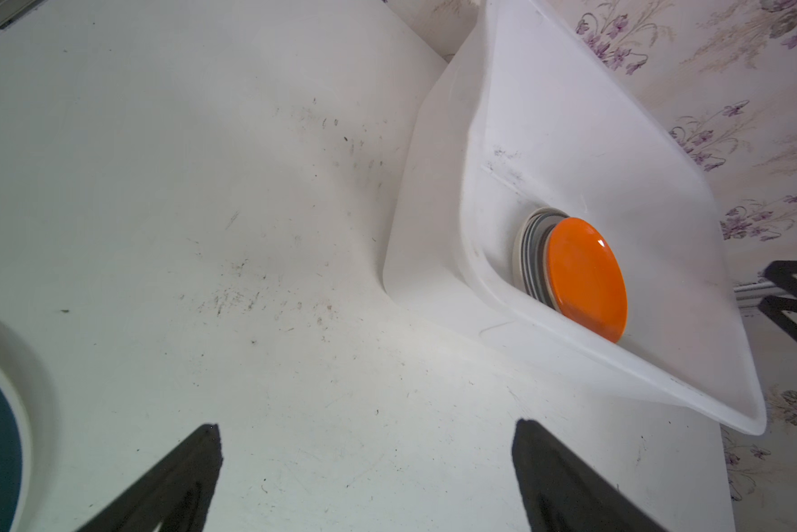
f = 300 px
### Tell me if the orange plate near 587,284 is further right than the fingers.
Yes.

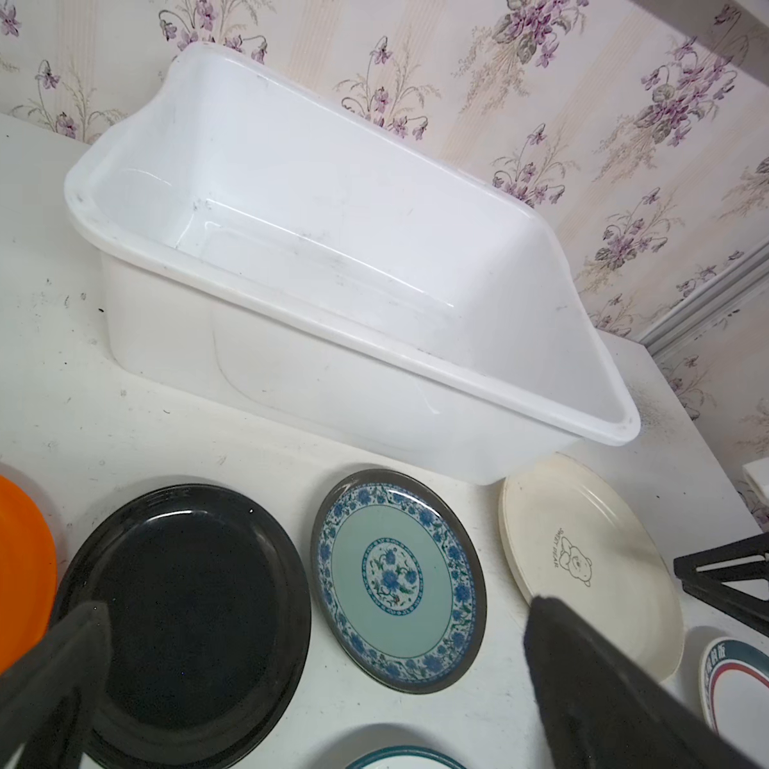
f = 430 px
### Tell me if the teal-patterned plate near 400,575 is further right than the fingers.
Yes.

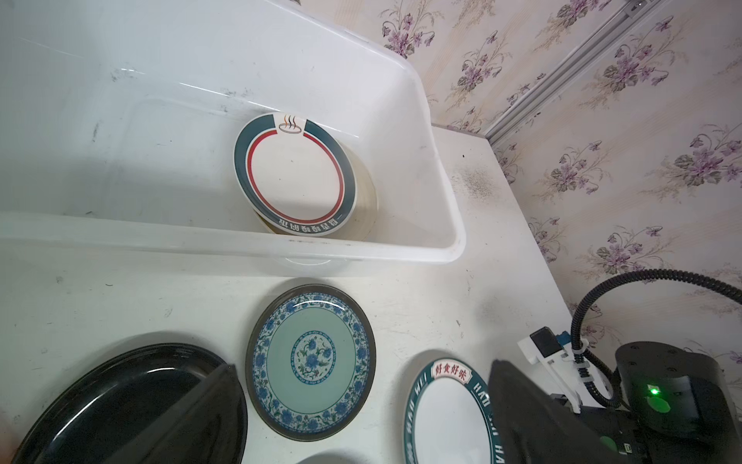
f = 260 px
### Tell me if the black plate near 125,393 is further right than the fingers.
No.

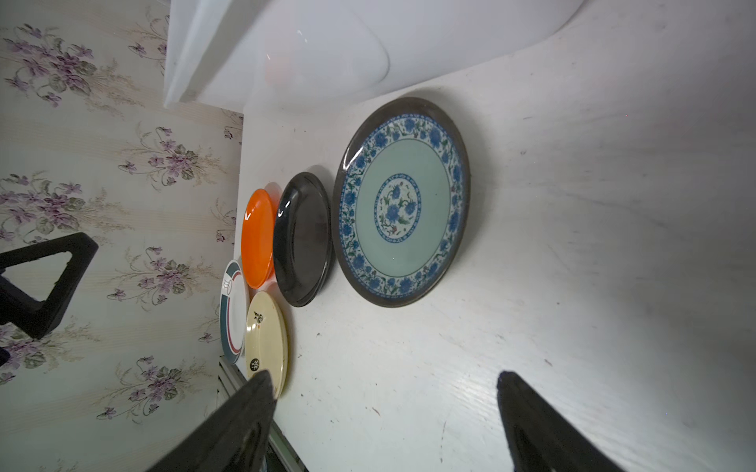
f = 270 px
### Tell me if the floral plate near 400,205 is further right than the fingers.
Yes.

